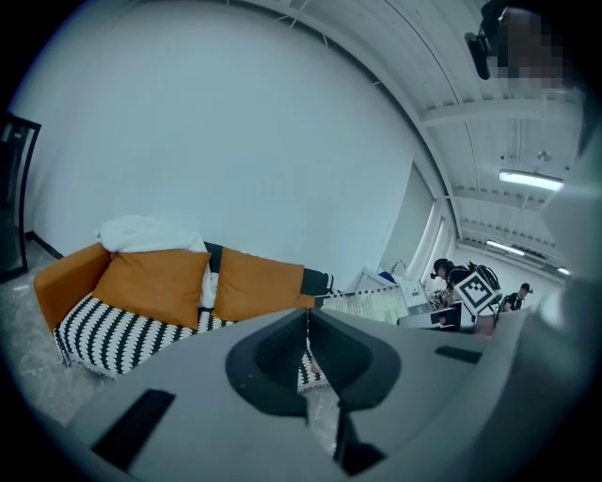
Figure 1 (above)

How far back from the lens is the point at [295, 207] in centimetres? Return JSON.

{"answer_cm": 99.1}

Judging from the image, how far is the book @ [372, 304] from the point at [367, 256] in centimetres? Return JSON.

{"answer_cm": 131.0}

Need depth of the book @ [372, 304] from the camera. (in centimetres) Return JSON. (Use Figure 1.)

{"answer_cm": 26.8}

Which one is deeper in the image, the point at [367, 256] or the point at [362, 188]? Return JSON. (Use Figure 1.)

{"answer": "point at [367, 256]"}

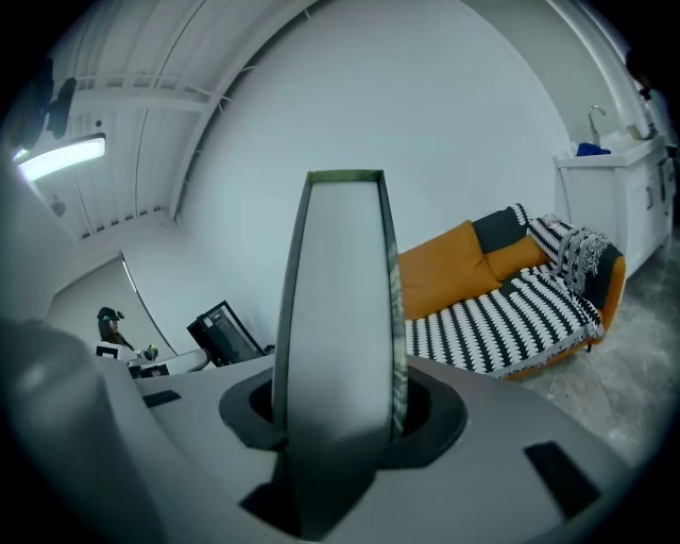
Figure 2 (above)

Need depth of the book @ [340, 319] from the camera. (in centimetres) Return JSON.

{"answer_cm": 7.9}

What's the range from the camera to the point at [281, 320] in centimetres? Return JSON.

{"answer_cm": 7.5}

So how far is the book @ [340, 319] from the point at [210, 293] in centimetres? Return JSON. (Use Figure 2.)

{"answer_cm": 277.8}

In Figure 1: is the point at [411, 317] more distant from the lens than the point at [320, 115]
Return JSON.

{"answer": false}

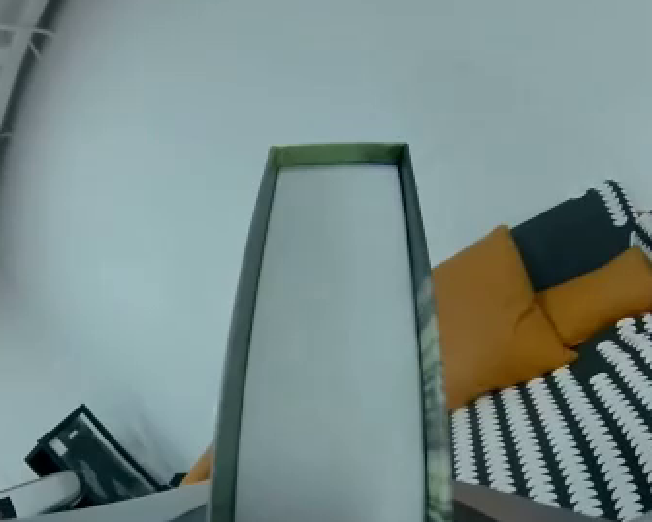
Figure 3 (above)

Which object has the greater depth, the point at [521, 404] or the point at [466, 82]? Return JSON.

{"answer": "point at [466, 82]"}

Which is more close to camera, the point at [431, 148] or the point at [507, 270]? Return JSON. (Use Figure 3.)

{"answer": "point at [507, 270]"}

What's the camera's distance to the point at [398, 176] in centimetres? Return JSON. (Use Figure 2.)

{"answer_cm": 83.6}

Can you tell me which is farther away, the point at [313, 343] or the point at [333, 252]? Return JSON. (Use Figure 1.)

{"answer": "point at [333, 252]"}

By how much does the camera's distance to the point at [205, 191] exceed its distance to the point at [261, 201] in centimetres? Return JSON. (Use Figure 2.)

{"answer_cm": 23.7}

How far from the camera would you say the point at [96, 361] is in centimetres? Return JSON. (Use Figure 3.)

{"answer_cm": 164.3}

